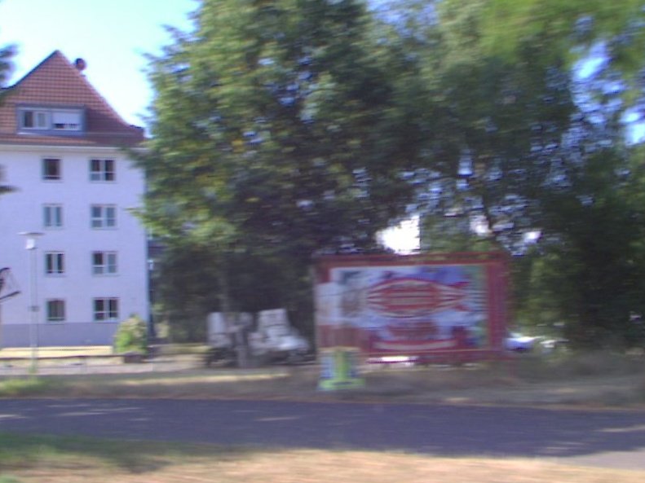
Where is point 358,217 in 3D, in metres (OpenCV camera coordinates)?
(0.70, -0.43, 15.42)

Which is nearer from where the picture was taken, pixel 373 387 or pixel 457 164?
pixel 373 387

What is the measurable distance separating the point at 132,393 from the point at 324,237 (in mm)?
4532

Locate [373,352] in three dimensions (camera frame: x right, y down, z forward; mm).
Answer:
(936, 1957, 14533)

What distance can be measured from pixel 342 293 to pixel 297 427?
4.59 m

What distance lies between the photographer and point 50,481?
7.56 m

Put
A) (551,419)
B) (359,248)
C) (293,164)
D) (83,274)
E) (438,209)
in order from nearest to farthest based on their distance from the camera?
(551,419), (293,164), (359,248), (438,209), (83,274)

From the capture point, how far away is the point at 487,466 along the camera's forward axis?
7399mm

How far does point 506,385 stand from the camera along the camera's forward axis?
539 inches

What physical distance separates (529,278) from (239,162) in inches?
345

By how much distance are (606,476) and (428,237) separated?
13.0 metres

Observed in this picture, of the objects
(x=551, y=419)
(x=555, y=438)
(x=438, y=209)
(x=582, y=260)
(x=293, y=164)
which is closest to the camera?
(x=555, y=438)

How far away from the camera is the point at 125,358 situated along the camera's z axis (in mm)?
34544

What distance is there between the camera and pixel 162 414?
40.2 feet

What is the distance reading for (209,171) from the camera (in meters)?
14.8

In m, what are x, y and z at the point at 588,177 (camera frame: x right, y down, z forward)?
(7.12, -1.64, 21.50)

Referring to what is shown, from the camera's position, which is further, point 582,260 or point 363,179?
point 582,260

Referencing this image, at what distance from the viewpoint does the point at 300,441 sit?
8894 millimetres

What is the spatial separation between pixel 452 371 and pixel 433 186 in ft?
23.8

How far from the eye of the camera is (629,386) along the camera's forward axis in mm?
13367

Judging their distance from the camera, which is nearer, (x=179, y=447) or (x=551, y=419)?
(x=179, y=447)

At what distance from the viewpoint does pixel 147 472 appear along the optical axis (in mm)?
7954

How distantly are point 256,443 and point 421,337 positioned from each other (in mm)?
5983
